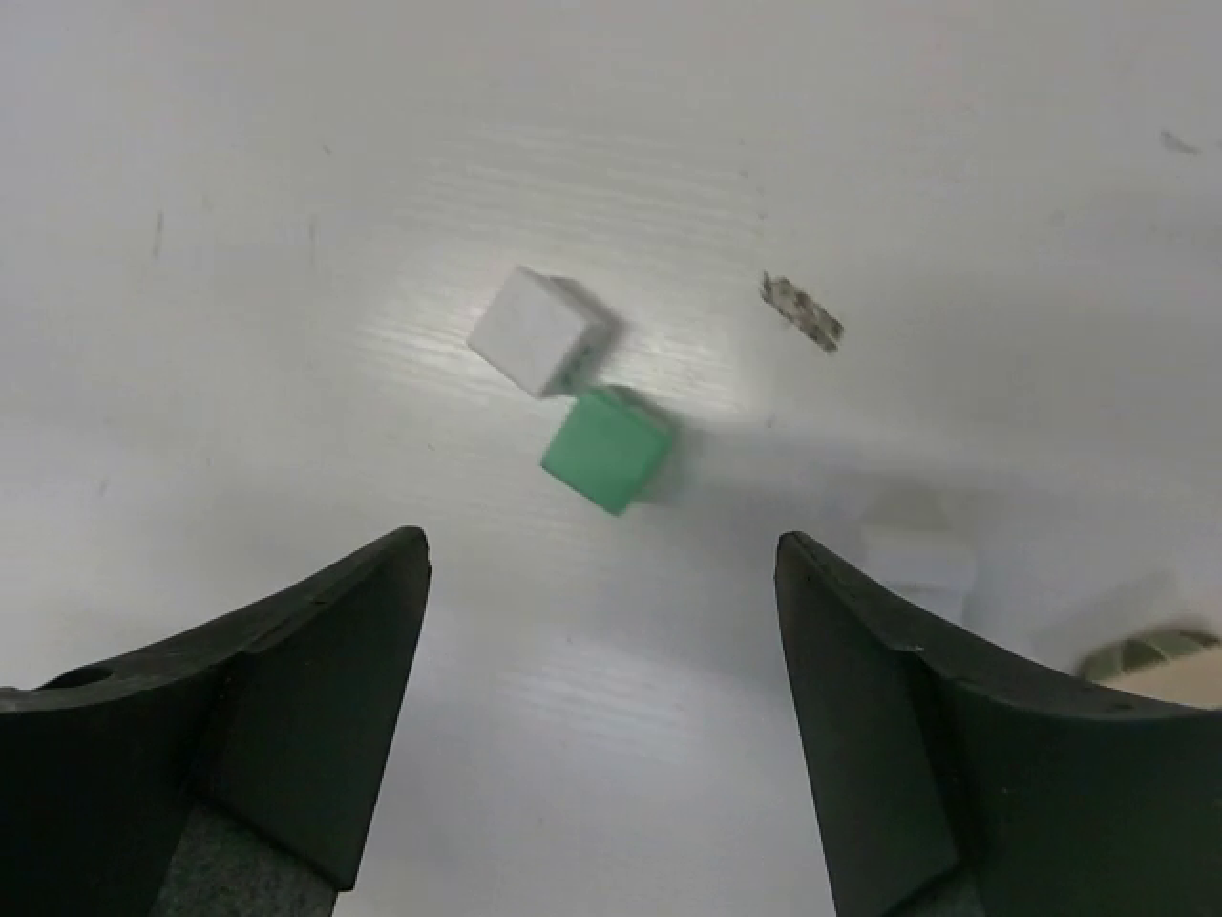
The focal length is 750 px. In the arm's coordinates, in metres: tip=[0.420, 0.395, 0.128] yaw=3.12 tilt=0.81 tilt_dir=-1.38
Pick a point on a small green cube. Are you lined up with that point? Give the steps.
Small green cube: at (608, 447)
Spot straight below the gripper: (680, 485)
Gap right in the picture ≈ -0.017 m
Gap up in the picture ≈ 0.015 m
Picture right, in the arm's axes = (cos(yaw), sin(yaw)) = (cos(3.12), sin(3.12)) = (-1.000, 0.022)
Picture up, in the arm's axes = (-sin(yaw), cos(yaw)) = (-0.022, -1.000)
Move = gap right * picture right + gap up * picture up = -0.017 * (-1.000, 0.022) + 0.015 * (-0.022, -1.000) = (0.017, -0.015) m
New position = tip + move = (0.420, 0.395) + (0.017, -0.015) = (0.437, 0.380) m
Distance to move = sqrt(0.017^2 + (-0.015)^2) = 0.023 m
Lined up (within 0.02 m)? 0.023 >= 0.02, so no
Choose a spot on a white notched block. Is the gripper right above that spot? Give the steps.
White notched block: at (537, 333)
Spot straight below the gripper: (680, 485)
Gap right in the picture ≈ -0.039 m
Gap up in the picture ≈ 0.048 m
Picture right, in the arm's axes = (cos(yaw), sin(yaw)) = (cos(3.12), sin(3.12)) = (-1.000, 0.022)
Picture up, in the arm's axes = (-sin(yaw), cos(yaw)) = (-0.022, -1.000)
Move = gap right * picture right + gap up * picture up = -0.039 * (-1.000, 0.022) + 0.048 * (-0.022, -1.000) = (0.038, -0.049) m
New position = tip + move = (0.420, 0.395) + (0.038, -0.049) = (0.458, 0.346) m
Distance to move = sqrt(0.038^2 + (-0.049)^2) = 0.062 m
Lined up (within 0.02 m)? 0.062 >= 0.02, so no
